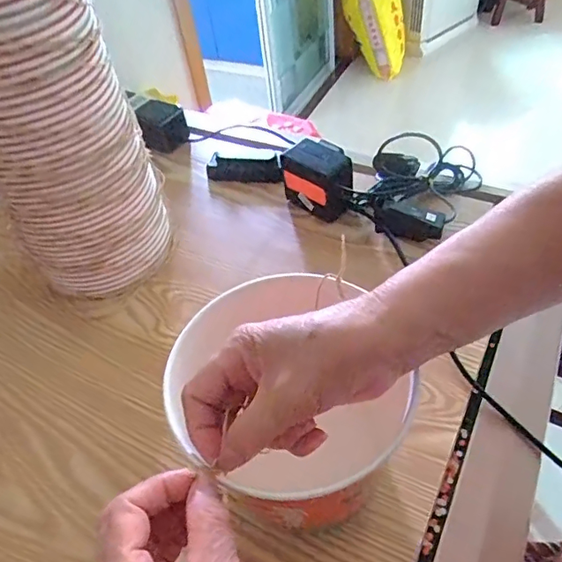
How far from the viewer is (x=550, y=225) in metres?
0.30

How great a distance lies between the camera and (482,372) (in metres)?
0.45

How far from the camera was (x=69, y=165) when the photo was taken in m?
0.46

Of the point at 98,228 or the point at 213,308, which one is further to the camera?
the point at 98,228

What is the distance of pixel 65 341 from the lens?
0.53 m

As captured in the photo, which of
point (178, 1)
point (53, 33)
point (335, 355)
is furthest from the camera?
point (178, 1)

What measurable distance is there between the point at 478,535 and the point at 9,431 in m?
0.43

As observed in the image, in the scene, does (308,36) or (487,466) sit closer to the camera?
(487,466)

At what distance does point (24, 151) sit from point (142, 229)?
0.471ft

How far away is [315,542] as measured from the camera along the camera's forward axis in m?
0.37

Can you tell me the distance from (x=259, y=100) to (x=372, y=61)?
604 mm

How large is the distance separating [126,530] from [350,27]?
2734 millimetres

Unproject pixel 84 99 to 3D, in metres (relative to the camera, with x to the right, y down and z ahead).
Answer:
(-0.170, -0.157, 0.447)

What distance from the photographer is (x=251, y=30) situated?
2636 millimetres

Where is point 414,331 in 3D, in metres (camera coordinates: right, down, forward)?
(0.074, 0.028, 0.275)

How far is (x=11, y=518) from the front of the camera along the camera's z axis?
0.41 metres

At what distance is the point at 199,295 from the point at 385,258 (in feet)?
0.69

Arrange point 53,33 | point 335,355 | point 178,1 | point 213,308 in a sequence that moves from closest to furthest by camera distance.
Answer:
point 335,355 < point 213,308 < point 53,33 < point 178,1

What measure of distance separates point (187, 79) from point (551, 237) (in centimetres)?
144.7

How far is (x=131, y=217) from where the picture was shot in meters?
0.53

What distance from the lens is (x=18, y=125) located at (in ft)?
1.38

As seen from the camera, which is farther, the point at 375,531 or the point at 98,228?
the point at 98,228

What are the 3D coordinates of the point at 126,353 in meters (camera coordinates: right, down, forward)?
(-0.157, 0.074, 0.513)
